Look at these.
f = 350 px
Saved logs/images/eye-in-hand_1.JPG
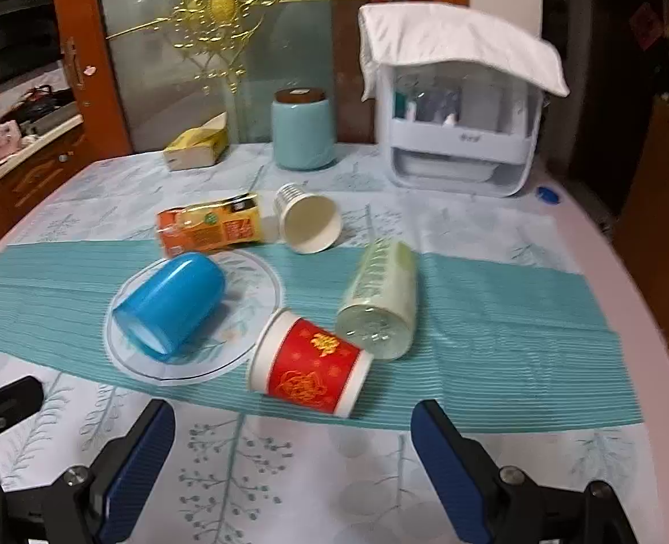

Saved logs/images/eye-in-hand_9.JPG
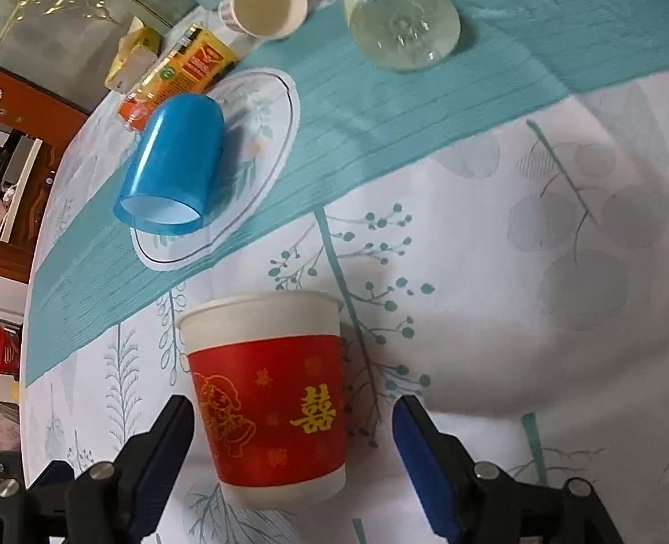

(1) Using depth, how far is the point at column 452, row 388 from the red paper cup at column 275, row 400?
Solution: 7.3 centimetres
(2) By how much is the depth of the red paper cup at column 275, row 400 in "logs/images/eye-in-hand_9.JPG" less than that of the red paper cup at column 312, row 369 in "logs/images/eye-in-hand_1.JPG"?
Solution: 12.0 centimetres
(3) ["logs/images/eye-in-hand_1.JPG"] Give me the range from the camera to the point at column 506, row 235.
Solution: 46.1 centimetres
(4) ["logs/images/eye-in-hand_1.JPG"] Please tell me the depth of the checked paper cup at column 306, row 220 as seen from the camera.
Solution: 40.3 centimetres
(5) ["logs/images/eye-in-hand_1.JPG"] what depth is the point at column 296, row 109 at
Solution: 52.7 centimetres
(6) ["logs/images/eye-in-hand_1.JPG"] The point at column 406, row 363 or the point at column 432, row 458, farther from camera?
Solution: The point at column 406, row 363
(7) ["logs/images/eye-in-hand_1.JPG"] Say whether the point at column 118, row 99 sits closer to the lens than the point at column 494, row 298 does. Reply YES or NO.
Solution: NO
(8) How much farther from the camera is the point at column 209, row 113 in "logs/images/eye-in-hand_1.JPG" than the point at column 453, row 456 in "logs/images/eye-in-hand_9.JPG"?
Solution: 64.5 centimetres
